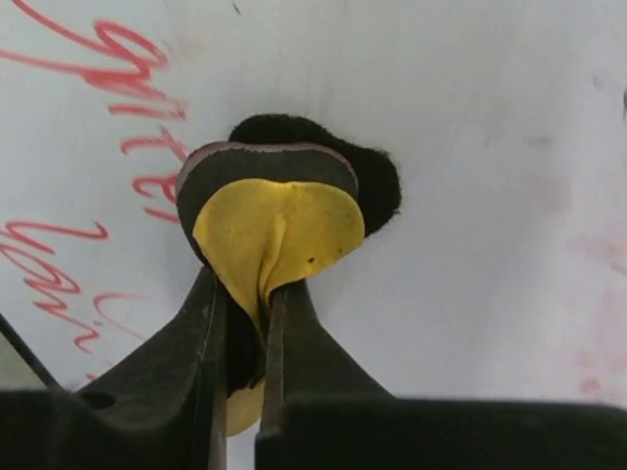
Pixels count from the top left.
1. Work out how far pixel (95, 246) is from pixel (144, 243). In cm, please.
1.5 cm
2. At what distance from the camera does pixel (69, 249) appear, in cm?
16.9 cm
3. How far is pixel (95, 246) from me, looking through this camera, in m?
0.167 m
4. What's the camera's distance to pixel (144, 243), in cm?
16.3 cm
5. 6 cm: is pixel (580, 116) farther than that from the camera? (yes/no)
Yes
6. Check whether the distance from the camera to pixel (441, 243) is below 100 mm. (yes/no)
No
